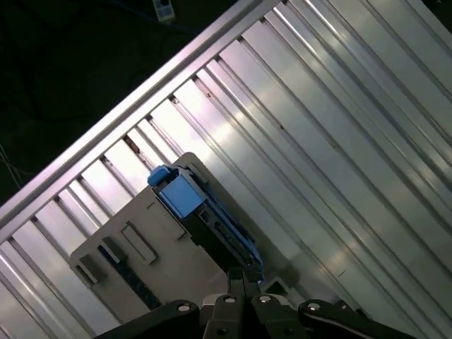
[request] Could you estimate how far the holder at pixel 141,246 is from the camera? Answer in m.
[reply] Around 0.345 meters
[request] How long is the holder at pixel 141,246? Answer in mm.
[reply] Around 55 millimeters
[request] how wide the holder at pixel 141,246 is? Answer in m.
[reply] Around 0.022 meters
